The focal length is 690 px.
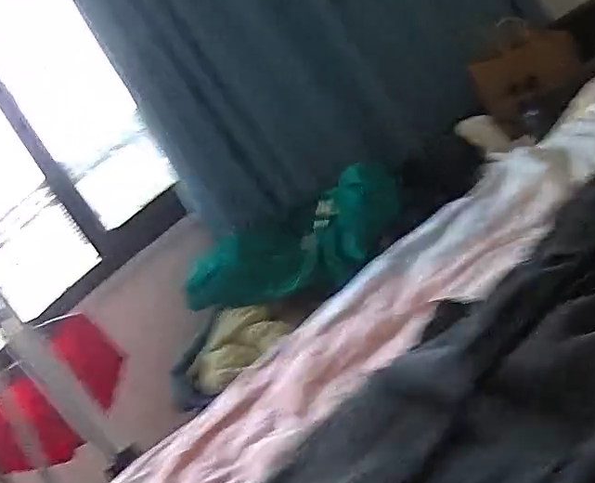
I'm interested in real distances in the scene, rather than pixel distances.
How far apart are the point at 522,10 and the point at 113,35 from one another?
1270 mm

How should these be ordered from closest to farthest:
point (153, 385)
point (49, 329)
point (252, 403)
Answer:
1. point (252, 403)
2. point (49, 329)
3. point (153, 385)

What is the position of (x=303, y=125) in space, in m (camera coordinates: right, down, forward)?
(0.010, -0.327, 1.969)

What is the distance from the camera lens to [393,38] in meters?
2.036

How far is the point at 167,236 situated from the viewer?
1.965 m

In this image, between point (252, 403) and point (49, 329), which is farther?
point (49, 329)

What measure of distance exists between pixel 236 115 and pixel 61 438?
976mm

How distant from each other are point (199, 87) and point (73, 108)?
43.7 cm

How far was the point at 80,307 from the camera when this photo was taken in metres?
1.922

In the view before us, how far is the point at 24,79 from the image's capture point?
2.032 m

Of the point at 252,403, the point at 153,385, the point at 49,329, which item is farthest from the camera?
the point at 153,385

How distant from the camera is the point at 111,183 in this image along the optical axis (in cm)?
207.6

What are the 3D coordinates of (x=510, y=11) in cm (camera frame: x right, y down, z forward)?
(64.9, -76.9, 212.1)

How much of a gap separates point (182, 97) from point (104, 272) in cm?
53.2

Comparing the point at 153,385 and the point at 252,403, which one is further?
the point at 153,385

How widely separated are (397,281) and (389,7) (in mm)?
1627

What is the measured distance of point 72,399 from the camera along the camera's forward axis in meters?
1.247

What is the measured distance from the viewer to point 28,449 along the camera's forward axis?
1383mm

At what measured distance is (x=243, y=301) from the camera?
1.708 meters

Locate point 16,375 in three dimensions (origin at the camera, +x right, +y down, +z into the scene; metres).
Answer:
(-0.599, 0.248, 1.364)

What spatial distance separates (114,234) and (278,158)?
51.9cm

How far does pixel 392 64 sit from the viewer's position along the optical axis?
79.91 inches
